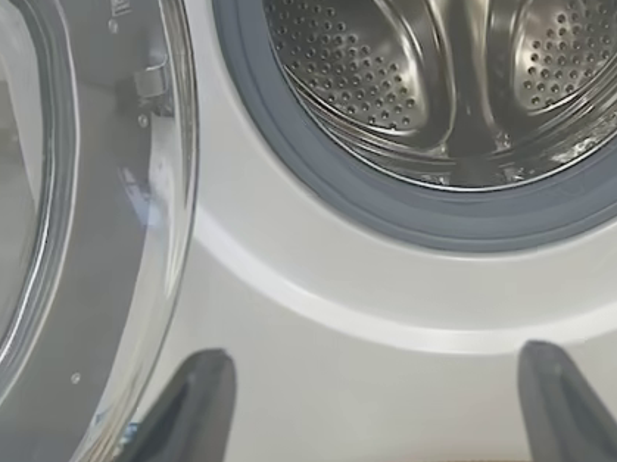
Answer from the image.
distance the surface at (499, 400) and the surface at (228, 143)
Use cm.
About 28.3 cm, straight-line.
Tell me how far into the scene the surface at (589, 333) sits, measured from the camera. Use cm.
51.7 cm from the camera.
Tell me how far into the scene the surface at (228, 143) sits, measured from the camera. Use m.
It's roughly 0.471 m from the lens.
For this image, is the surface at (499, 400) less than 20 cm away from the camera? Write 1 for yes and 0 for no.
0
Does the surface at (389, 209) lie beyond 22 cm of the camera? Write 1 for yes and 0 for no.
1
